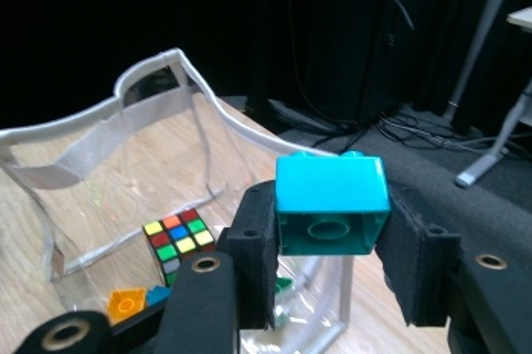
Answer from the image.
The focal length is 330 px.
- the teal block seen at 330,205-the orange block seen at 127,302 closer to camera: The teal block
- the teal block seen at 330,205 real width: 3 centimeters
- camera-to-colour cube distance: 32 centimeters
